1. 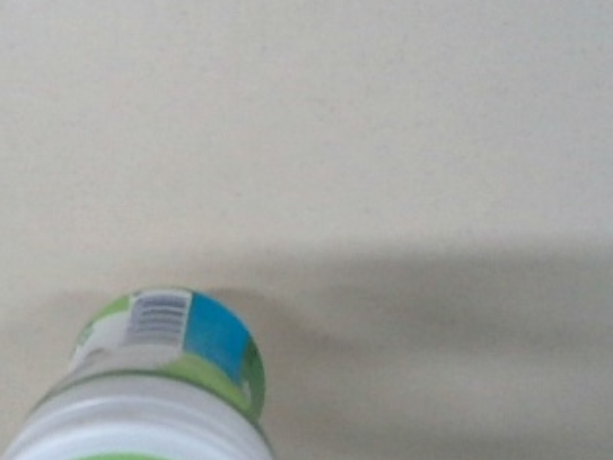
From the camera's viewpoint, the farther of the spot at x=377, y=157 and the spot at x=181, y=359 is the spot at x=377, y=157.
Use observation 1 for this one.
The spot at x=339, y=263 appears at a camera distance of 9.1 inches.
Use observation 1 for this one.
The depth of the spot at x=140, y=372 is 5.2 inches.
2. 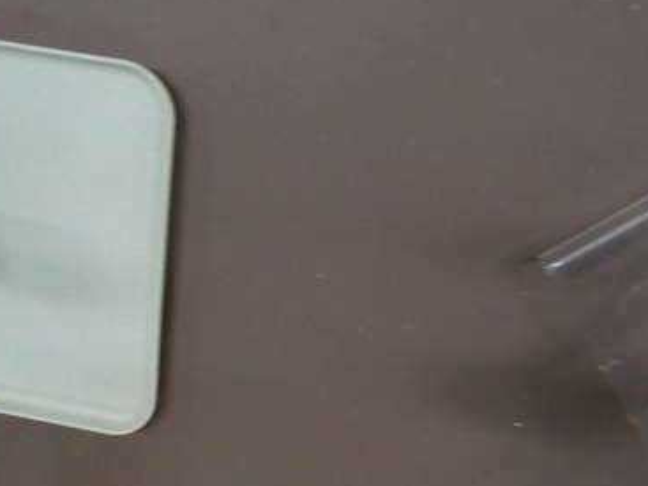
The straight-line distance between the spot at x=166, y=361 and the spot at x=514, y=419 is 10.0 inches.
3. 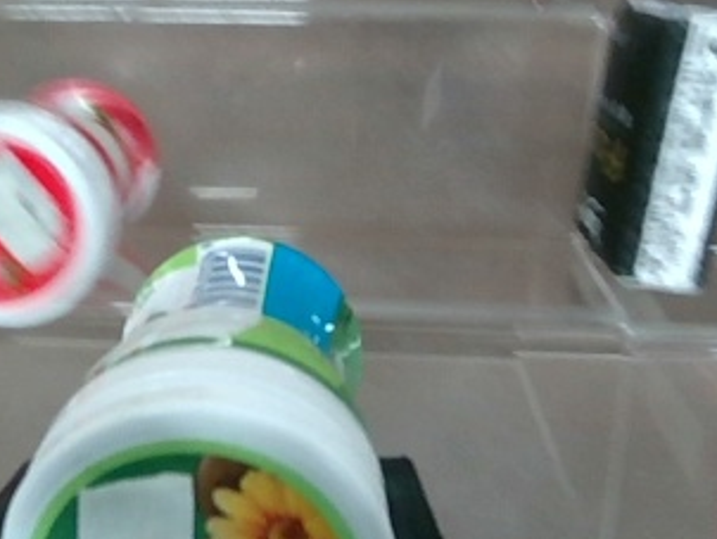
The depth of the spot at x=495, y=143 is 15.2 inches.
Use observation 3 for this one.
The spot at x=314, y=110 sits 15.1 inches from the camera.
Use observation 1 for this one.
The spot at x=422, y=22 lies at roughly 8.9 inches from the camera.
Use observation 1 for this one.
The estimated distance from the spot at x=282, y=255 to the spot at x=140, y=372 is 4.0 inches.
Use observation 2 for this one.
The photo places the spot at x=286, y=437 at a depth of 19.6 inches.
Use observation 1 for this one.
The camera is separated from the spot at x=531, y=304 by 9.4 inches.
